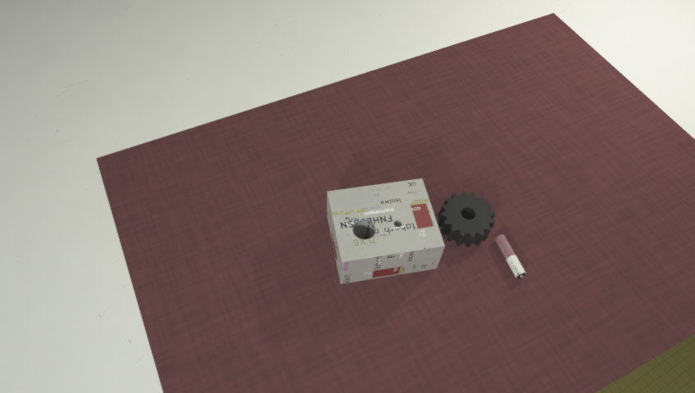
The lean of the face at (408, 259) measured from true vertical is 0 deg.
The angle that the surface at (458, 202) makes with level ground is 0 deg.
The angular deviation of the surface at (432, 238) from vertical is 90 deg.
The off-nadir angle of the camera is 35 deg.
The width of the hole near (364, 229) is 0.02 meters.
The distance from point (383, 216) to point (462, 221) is 0.08 meters.
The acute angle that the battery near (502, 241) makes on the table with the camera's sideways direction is 72 deg.
